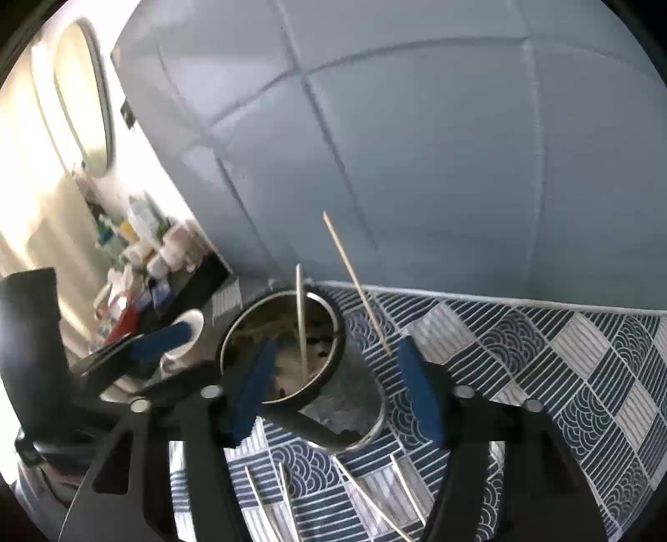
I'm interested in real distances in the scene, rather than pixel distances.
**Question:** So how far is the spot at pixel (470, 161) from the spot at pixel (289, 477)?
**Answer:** roughly 38.2 centimetres

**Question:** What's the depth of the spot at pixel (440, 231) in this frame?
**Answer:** roughly 26.6 centimetres

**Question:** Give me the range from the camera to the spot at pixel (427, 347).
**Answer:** roughly 30.0 centimetres

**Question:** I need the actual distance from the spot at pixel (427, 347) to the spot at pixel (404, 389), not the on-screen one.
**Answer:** roughly 6.3 centimetres

